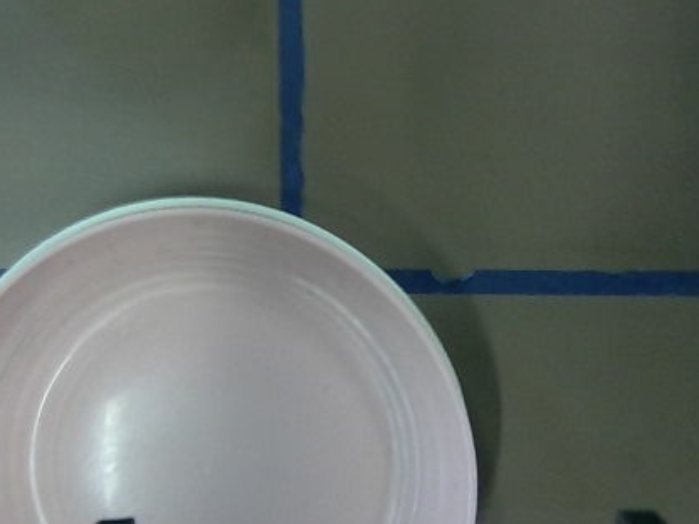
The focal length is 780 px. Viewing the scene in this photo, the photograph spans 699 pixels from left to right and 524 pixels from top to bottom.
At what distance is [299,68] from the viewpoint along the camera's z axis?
311mm

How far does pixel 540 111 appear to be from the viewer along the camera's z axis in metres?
0.317

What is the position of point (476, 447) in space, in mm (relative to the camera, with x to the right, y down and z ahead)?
(53, 78, 332)

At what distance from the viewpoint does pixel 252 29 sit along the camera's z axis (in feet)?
1.012

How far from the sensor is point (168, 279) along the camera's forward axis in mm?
307

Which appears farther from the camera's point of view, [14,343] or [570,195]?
[570,195]

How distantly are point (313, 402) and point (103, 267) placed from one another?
0.329 ft

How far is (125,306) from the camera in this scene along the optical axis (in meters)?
0.309

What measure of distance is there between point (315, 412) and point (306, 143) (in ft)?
0.362

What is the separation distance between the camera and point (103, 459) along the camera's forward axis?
0.321m

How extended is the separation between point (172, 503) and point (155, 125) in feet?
0.515

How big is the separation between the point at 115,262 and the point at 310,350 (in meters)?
0.085

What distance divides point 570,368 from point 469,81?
0.413 feet

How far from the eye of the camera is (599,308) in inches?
12.87

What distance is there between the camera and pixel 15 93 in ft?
1.011

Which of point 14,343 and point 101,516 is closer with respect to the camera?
point 14,343

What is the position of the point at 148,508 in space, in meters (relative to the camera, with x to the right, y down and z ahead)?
(-0.084, 0.103, 0.323)

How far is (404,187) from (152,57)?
0.114 m

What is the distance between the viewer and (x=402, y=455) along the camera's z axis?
321 millimetres

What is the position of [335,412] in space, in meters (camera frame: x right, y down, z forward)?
(-0.006, 0.062, 0.321)

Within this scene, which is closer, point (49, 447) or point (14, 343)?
point (14, 343)
